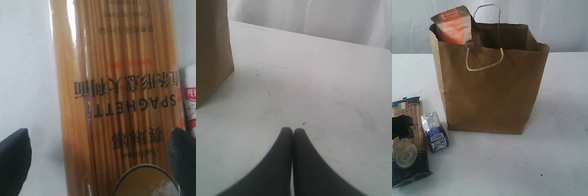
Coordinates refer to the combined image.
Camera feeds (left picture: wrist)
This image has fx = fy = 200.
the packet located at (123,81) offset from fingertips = right by 14 mm; up by 31 mm; forward by 20 mm
